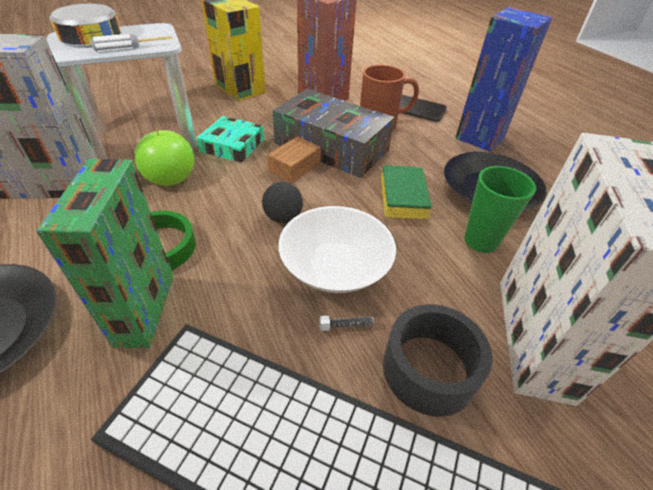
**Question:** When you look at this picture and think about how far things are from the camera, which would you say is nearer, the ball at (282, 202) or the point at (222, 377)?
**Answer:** point at (222, 377)

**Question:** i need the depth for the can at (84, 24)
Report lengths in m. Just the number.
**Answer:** 0.54

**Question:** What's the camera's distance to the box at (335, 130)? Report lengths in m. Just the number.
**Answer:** 0.63

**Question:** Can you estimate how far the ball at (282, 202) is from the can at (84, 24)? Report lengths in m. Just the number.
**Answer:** 0.36

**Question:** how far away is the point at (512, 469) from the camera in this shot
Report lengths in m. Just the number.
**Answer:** 0.34

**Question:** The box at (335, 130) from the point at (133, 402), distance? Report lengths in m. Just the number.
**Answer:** 0.45

